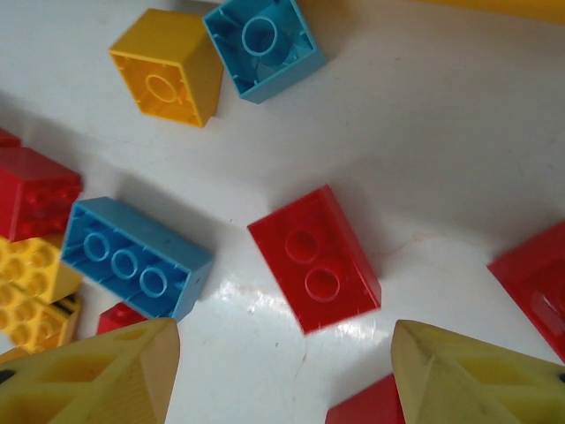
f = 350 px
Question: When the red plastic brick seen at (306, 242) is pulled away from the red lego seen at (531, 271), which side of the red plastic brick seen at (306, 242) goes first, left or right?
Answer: left

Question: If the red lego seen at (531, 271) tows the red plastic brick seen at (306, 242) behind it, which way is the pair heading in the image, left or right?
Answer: right

